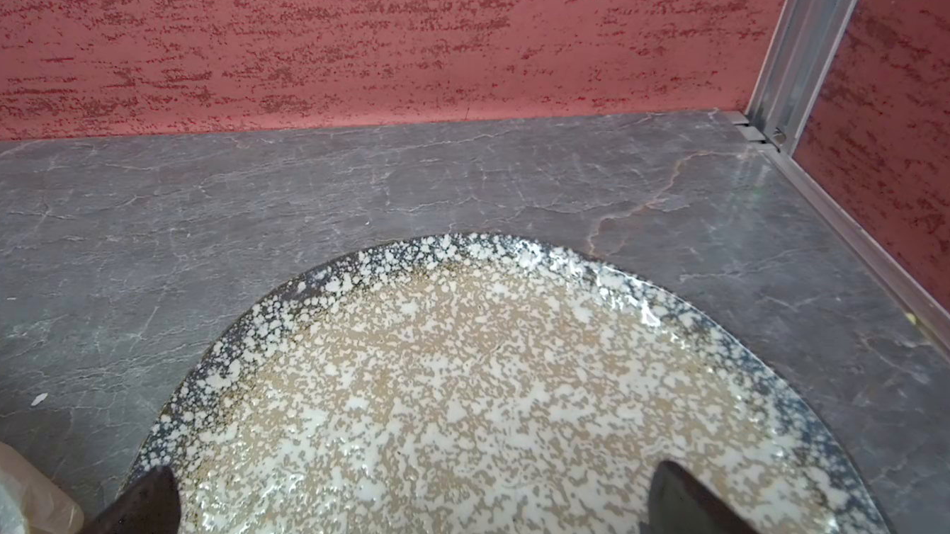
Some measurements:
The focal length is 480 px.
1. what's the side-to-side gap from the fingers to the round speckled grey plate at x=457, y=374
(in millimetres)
right: 24
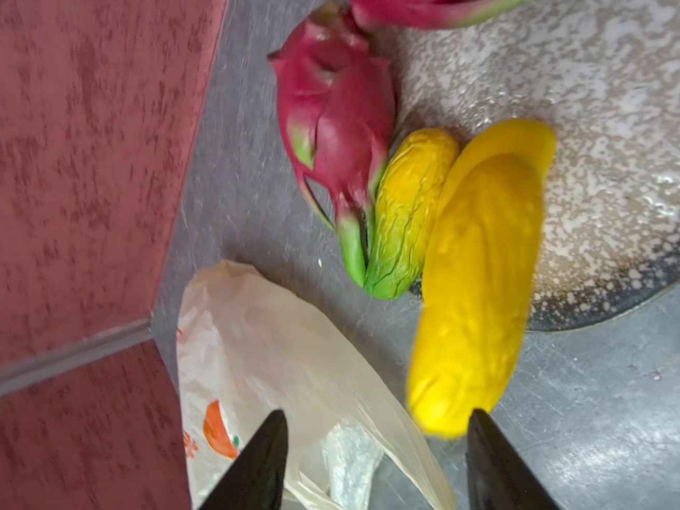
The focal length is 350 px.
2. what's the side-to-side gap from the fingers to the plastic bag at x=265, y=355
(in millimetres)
left: 101
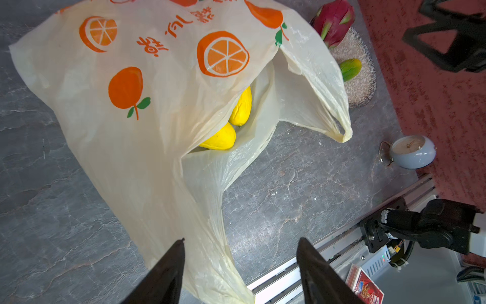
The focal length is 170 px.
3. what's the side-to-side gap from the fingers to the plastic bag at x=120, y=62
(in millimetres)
left: 124
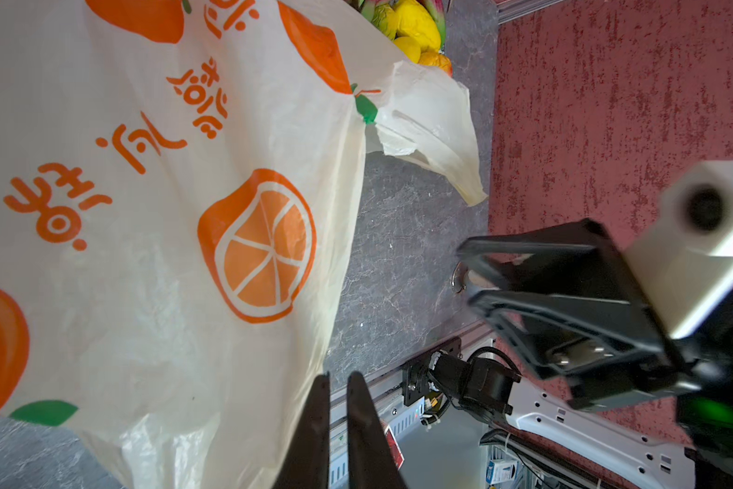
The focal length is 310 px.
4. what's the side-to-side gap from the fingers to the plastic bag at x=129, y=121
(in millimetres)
left: 85
